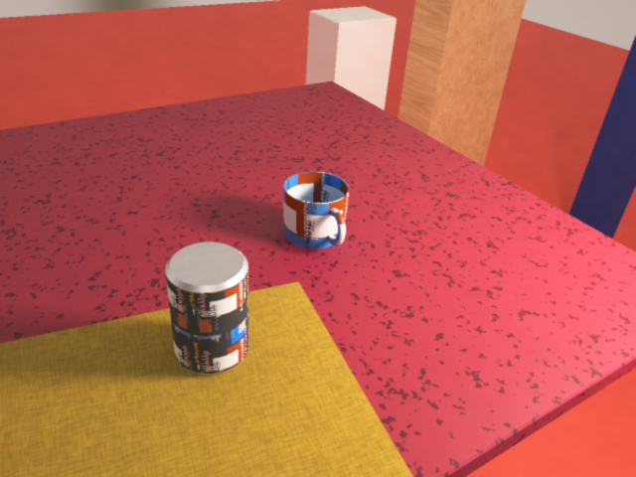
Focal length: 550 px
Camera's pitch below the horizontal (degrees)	34
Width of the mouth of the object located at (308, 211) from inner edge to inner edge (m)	0.082
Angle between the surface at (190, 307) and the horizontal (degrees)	90
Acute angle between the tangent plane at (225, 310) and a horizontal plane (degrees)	90
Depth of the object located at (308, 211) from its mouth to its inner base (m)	0.067
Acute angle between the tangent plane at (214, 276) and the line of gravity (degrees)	90
